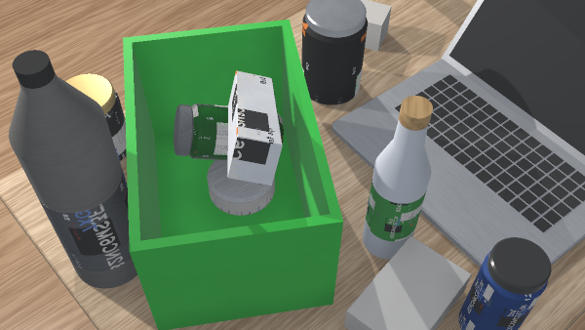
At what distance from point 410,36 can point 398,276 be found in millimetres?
460

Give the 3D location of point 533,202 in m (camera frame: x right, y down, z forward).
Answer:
(0.304, 0.047, 0.825)

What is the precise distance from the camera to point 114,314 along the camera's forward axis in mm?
735

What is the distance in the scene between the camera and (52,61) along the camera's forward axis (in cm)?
209.6

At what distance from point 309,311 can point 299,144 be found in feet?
0.64

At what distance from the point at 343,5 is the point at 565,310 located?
464mm

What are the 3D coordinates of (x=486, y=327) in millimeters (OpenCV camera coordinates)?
(201, 169, 676)

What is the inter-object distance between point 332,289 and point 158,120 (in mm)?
340

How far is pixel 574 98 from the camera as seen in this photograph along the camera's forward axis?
0.87 metres

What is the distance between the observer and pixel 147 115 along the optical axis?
83.9 cm

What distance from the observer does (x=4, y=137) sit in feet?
6.21

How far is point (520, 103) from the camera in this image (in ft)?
3.00

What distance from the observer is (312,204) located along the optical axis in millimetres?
732

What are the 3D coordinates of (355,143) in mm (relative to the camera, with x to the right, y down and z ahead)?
(85, -30, 885)

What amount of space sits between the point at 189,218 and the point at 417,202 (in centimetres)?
28.8

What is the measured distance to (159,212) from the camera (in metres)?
0.82

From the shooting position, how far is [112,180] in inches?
25.23
